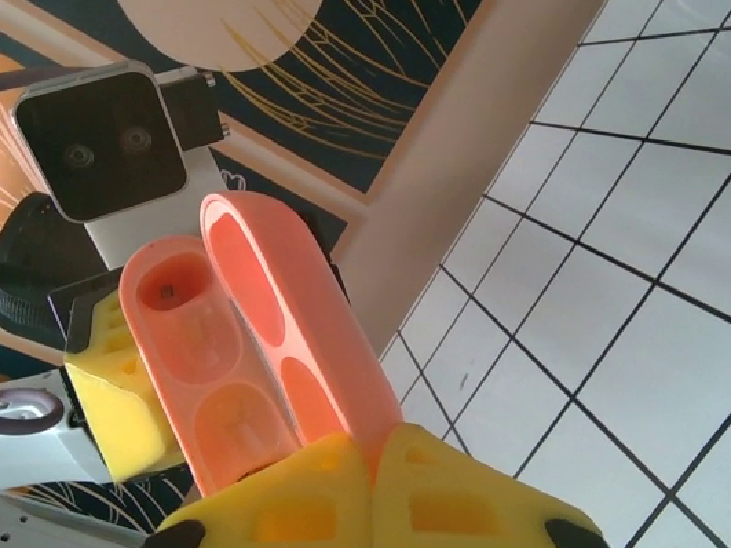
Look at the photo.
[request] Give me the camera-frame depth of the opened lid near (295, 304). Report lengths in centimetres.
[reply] 8.5
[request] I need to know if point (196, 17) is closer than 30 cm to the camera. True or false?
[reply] False
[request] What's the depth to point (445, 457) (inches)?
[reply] 3.1
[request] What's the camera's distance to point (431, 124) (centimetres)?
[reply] 68.5
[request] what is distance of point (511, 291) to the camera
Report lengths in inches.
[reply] 20.5
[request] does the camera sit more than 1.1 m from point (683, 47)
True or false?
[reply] False
